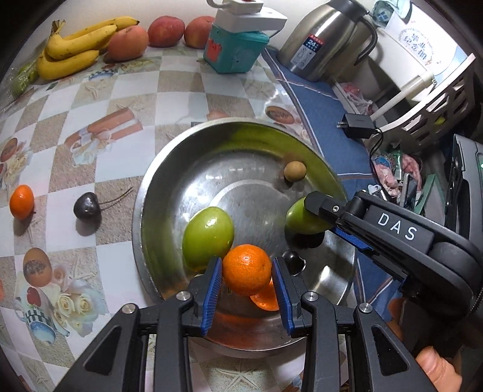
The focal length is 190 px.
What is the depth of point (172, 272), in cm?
13.9
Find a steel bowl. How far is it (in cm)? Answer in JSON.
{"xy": [145, 196], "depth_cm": 12.6}
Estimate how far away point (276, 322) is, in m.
0.162
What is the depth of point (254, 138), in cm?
19.9
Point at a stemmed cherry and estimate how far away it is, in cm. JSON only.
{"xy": [86, 206], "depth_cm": 11.5}
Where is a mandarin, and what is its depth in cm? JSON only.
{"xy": [247, 269], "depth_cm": 11.6}
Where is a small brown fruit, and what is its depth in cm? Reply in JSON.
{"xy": [295, 171], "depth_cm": 20.6}
